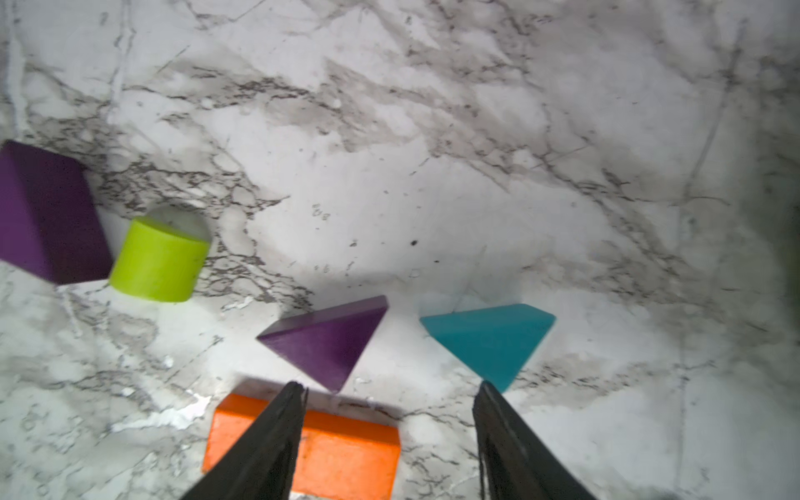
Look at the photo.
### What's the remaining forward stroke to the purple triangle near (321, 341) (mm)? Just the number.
32

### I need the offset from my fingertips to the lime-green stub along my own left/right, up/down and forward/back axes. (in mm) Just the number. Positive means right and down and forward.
[-105, -27, 48]

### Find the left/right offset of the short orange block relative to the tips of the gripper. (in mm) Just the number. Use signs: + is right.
-22

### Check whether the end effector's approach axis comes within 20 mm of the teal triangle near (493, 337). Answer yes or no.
No

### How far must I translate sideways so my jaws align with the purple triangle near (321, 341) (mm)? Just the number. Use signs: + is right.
-33

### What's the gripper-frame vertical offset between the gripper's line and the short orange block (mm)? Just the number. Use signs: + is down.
56

